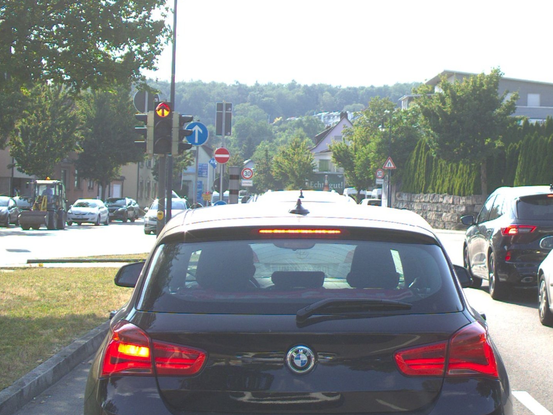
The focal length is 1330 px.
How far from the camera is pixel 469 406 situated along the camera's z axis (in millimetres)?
4954

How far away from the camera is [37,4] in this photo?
50.3 ft

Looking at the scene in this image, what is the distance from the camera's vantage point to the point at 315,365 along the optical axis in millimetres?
4660

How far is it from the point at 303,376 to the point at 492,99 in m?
58.2

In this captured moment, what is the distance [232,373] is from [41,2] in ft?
38.0

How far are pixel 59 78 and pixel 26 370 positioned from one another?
9.91m

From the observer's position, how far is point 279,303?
17.1 ft

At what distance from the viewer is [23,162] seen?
79.4 m

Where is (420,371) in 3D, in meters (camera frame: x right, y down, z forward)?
(0.54, 0.61, 4.95)

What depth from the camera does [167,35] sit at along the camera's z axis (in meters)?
17.0

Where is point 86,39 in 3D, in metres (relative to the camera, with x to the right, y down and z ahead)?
(-2.29, -2.01, 16.04)

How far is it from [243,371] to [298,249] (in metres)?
0.58

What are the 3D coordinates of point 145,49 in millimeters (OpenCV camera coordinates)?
(-1845, -2205, 18741)

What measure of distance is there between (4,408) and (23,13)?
27.3ft

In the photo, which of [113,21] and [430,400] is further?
[113,21]

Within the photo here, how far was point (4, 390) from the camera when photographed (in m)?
9.24

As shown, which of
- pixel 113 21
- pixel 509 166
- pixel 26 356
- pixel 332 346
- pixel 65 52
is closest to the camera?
pixel 332 346

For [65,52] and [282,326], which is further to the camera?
[65,52]

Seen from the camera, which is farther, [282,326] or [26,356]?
[26,356]

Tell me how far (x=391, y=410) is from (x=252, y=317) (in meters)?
0.62

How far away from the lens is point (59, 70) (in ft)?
53.0

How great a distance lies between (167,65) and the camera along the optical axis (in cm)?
1710

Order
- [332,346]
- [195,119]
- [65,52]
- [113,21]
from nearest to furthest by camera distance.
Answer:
[332,346] < [113,21] < [65,52] < [195,119]
